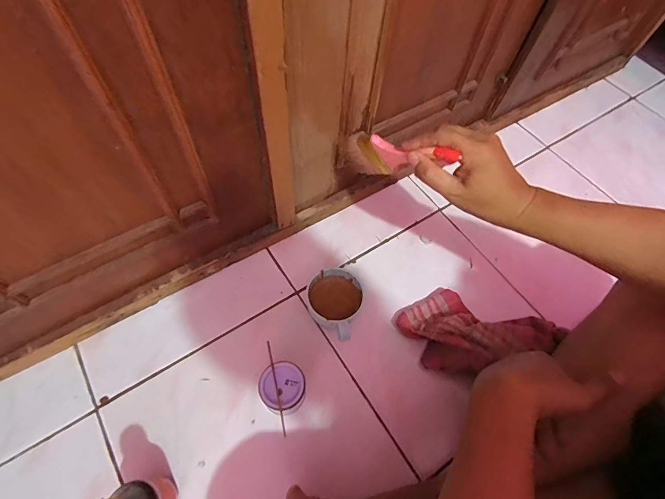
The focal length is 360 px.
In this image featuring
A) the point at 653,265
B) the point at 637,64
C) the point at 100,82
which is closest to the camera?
the point at 100,82

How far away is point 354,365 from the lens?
20.05 inches

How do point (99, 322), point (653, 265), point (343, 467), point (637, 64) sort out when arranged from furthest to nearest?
point (637, 64), point (99, 322), point (343, 467), point (653, 265)

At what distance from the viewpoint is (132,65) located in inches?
11.22

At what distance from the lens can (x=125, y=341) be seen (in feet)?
1.659

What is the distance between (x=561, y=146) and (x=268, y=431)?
74.7 centimetres

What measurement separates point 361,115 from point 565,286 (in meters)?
0.395

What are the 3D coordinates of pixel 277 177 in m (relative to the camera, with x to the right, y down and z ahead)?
(-0.073, -0.095, 0.480)

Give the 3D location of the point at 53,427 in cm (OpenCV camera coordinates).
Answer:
(-34.5, 22.1, 44.4)

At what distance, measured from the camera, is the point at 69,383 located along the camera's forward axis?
0.468 m

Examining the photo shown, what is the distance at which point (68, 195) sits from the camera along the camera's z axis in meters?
0.341

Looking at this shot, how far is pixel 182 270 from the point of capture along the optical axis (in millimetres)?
523

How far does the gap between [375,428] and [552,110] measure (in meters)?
0.729

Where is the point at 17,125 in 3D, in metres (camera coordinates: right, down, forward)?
(-0.242, -0.095, 0.277)

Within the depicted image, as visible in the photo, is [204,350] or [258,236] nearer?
[204,350]

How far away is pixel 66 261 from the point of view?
40.1 centimetres

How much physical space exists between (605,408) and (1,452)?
2.187 ft

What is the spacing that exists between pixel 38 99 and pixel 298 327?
381 mm

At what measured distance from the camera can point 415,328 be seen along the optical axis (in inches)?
20.02

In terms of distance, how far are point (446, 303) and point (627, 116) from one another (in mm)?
644

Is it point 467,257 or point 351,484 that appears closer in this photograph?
point 351,484

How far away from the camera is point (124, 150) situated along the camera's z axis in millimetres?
335
